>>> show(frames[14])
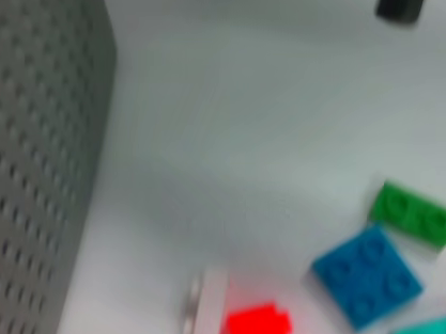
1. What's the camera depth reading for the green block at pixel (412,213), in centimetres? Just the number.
25.8
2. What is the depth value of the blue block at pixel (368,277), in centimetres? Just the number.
24.9
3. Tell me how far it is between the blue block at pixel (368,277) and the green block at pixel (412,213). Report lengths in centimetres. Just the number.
3.2
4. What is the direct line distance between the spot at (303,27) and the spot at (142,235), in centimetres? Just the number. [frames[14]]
12.1
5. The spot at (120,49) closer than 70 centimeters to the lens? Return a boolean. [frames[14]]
True
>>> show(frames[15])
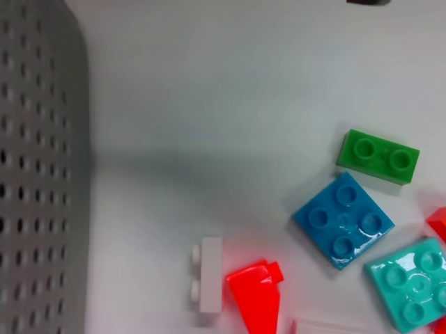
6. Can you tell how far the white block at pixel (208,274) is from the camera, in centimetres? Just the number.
18.1
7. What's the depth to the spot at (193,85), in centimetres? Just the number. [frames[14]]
29.2
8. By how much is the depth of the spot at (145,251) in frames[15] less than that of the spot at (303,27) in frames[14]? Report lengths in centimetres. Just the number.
10.4
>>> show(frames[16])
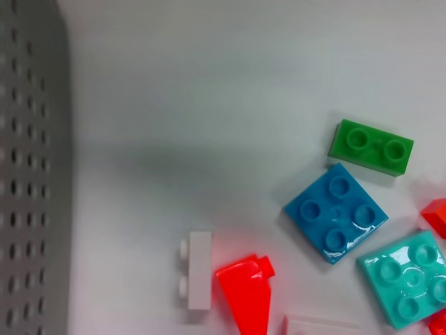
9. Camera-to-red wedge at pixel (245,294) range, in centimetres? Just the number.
17.1
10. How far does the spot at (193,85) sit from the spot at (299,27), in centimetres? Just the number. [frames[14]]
5.7
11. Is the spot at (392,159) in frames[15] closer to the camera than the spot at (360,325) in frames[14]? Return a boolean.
True
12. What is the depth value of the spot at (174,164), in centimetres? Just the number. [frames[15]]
20.1
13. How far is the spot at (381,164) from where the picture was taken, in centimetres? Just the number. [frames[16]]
17.9
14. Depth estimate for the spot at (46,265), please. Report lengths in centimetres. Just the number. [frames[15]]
14.9
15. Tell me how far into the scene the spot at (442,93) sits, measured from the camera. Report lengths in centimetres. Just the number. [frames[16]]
19.0
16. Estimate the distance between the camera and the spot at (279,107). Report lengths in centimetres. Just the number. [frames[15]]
20.0
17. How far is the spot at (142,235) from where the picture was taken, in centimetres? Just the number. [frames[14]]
26.8
